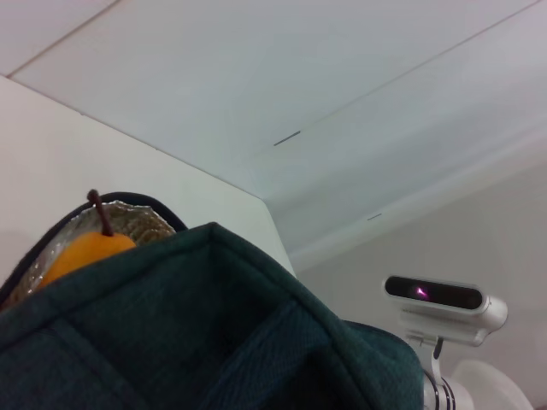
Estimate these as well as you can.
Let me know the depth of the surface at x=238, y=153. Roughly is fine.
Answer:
~73 cm
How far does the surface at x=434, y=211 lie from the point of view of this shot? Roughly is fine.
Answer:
~155 cm
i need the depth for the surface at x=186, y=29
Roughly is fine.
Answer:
~46 cm
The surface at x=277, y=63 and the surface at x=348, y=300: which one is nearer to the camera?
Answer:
the surface at x=277, y=63
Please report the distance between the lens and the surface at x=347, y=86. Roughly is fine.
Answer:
~66 cm
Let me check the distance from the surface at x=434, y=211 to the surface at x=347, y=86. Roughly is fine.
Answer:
~99 cm
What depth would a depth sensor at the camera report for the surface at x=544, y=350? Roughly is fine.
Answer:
~148 cm
